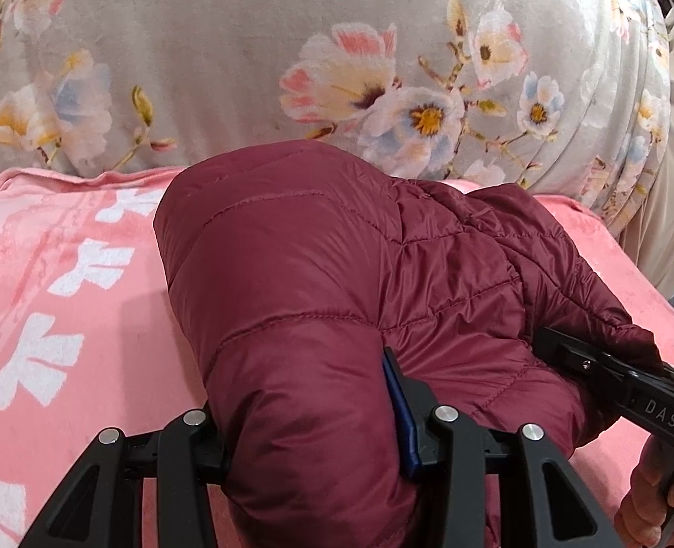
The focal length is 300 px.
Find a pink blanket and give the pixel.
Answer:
[48, 304]

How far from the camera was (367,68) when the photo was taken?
38.6 centimetres

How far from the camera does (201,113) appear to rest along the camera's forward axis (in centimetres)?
38.4

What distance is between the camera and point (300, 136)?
456 mm

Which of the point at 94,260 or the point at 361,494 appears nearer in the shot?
the point at 361,494

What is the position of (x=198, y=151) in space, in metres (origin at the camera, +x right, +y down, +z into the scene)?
(-0.223, -0.202, 0.431)

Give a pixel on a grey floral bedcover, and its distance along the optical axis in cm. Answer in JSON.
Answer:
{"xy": [269, 57], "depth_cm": 34.4}

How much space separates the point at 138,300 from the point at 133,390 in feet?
0.351

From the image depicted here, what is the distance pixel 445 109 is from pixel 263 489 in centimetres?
57.8

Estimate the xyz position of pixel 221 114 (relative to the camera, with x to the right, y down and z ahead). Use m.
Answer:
(-0.172, -0.245, 0.394)

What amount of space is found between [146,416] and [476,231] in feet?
0.854

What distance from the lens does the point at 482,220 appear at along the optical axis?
210 millimetres

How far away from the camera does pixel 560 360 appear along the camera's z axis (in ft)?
0.427

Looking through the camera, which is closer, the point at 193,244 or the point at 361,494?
the point at 361,494

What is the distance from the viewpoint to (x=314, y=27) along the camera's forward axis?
32.2cm

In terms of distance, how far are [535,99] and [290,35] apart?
1.717ft

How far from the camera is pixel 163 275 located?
28.2 centimetres

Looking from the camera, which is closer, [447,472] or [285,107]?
[447,472]

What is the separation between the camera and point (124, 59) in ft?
0.900

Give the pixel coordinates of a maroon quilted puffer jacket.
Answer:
[319,279]
